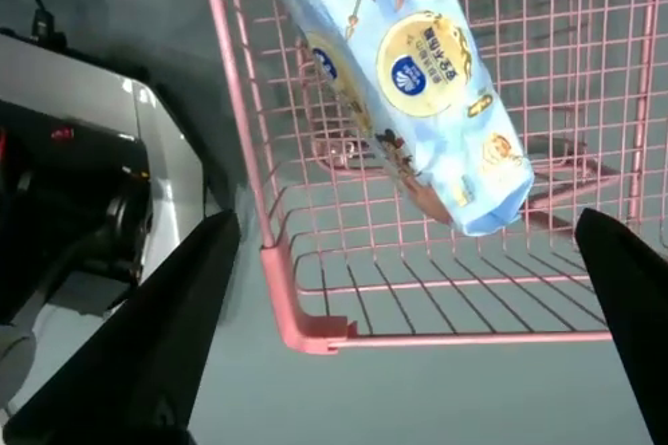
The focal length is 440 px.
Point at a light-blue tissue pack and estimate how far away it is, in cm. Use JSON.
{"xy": [392, 46], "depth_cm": 25.7}
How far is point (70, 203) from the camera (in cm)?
79.4
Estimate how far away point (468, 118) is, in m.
0.28
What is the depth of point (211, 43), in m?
0.84
